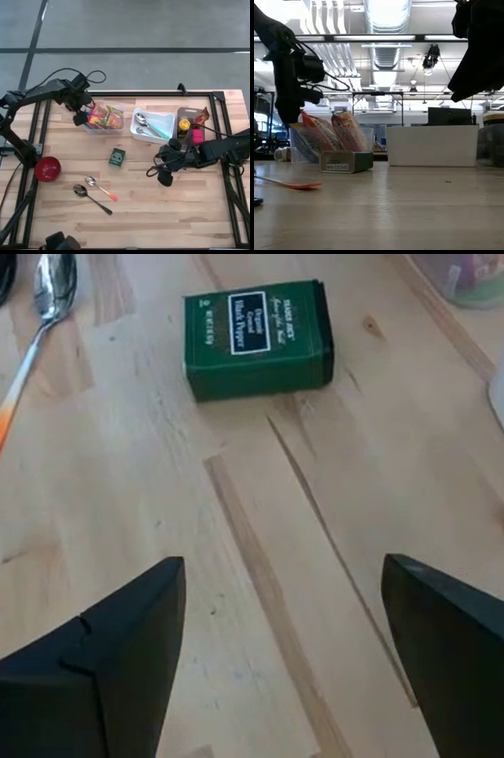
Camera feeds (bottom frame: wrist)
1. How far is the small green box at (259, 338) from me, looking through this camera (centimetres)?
24.7 cm
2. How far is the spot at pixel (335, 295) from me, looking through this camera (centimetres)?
29.3 cm
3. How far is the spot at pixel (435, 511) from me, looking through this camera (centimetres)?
22.9 cm
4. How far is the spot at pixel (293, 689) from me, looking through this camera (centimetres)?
20.4 cm
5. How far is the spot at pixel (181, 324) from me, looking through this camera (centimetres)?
29.7 cm
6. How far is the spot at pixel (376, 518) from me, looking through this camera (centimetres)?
23.1 cm
